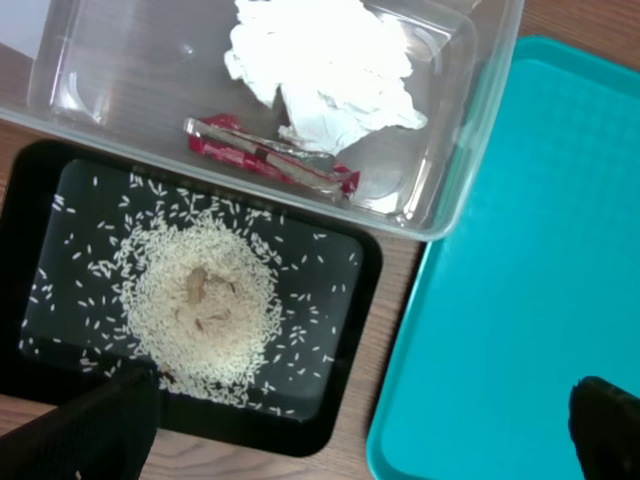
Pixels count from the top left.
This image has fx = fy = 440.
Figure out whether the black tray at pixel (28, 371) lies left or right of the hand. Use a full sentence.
From the hand's current position, the black tray at pixel (28, 371) is to the left.

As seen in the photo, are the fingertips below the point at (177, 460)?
No.

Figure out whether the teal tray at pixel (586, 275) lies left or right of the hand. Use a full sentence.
From the hand's current position, the teal tray at pixel (586, 275) is to the right.

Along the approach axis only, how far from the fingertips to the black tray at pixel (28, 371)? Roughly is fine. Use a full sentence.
To be level with the black tray at pixel (28, 371), the gripper must still advance 19 cm.

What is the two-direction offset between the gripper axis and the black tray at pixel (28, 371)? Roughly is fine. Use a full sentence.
To center the black tray at pixel (28, 371) on the tool axis, the gripper moves 27 cm to the left and 17 cm down.

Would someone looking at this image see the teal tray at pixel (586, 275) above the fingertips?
Yes.

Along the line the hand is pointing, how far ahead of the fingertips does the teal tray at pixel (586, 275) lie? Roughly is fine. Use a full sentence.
For the fingertips to be even with the teal tray at pixel (586, 275), the arm must advance 27 cm.

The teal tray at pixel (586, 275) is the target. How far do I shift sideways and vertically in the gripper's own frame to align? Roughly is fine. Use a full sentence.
The sideways and vertical offset from the gripper's axis to the teal tray at pixel (586, 275) is 20 cm to the right and 13 cm down.

